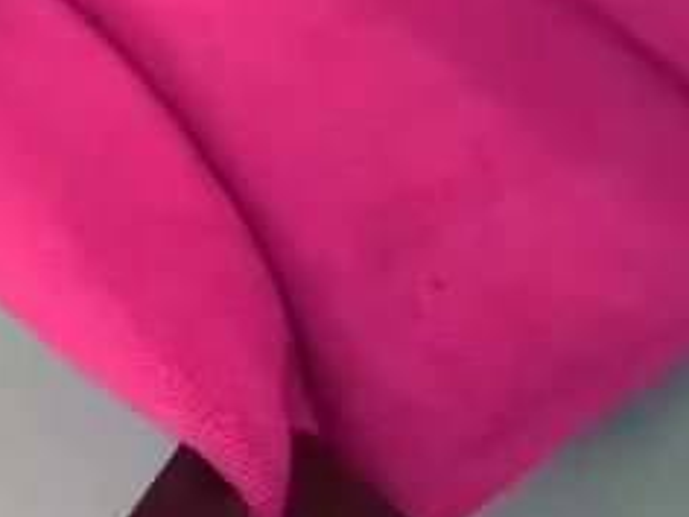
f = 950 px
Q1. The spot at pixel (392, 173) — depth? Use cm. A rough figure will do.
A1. Around 12 cm

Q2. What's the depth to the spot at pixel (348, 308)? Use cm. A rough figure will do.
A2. Around 12 cm

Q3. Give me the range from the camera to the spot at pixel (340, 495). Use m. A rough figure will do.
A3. Around 0.09 m

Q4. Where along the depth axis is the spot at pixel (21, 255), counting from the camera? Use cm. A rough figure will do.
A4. Around 12 cm

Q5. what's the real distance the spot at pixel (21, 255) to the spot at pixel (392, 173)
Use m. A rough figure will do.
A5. Around 0.05 m

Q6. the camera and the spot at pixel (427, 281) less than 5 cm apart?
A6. No

